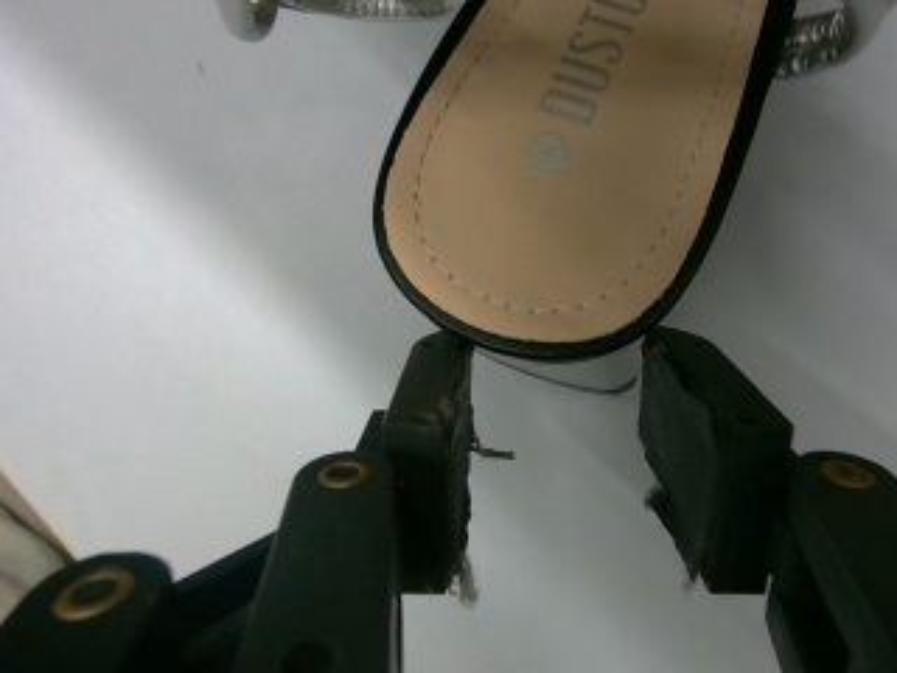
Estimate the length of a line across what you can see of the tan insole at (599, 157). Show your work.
Physical size ≈ 4.4 cm
Opposite edges: (420, 101), (711, 193)
Apparent size = sqrt((711 - 420)^2 + (193 - 101)^2) = 305 px
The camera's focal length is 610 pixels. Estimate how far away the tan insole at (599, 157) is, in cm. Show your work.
Depth = focal length * physical size / apparent size = 610 * 4.4 / 305 = 8.8 cm
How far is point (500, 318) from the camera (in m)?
0.082
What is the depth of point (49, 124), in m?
0.181
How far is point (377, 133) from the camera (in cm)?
16.6
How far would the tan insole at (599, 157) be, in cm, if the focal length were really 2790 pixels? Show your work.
Depth = focal length * physical size / apparent size = 2790 * 4.4 / 305 = 40.2 cm
